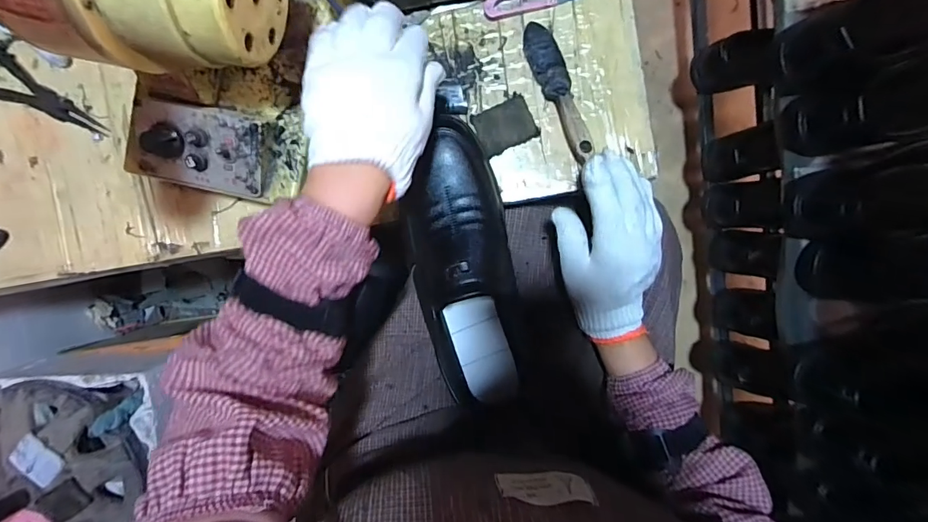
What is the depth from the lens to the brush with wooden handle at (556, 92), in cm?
41.5
